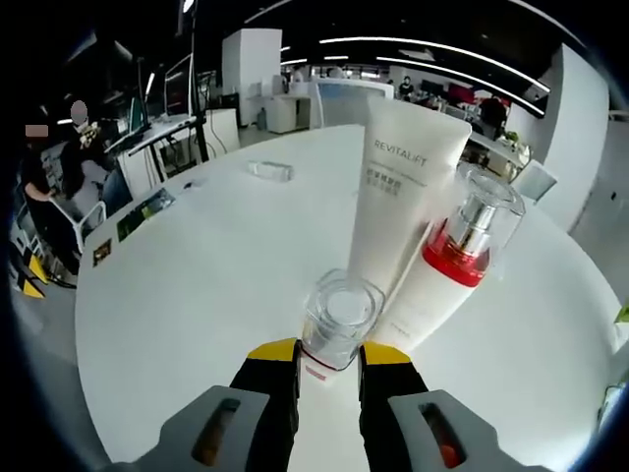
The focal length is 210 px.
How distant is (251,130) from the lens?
3.516m

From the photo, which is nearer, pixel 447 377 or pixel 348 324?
pixel 348 324

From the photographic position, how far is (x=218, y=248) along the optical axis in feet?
0.844

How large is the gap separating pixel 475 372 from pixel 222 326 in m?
0.270

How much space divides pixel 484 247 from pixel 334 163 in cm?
44.5

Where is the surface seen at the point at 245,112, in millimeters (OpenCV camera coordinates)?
(-1668, -2729, 3340)

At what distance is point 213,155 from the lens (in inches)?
63.85

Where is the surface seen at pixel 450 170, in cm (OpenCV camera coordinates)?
(5.7, -3.6, 8.0)

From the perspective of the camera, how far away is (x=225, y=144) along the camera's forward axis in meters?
1.654

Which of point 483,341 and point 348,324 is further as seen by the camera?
point 483,341

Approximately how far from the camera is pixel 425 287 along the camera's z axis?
10.5cm

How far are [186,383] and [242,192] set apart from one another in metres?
0.330

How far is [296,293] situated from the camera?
218 millimetres

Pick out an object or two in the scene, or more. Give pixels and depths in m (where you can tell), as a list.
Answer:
- small clear-capped bottle (337, 320)
- red-collared pump bottle (450, 265): 0.089 m
- white tube (401, 192): 0.102 m

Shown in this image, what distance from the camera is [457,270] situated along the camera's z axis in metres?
0.086

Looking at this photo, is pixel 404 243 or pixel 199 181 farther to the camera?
pixel 199 181

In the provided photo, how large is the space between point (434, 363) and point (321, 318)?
6.41 inches

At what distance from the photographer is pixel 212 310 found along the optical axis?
0.192 meters
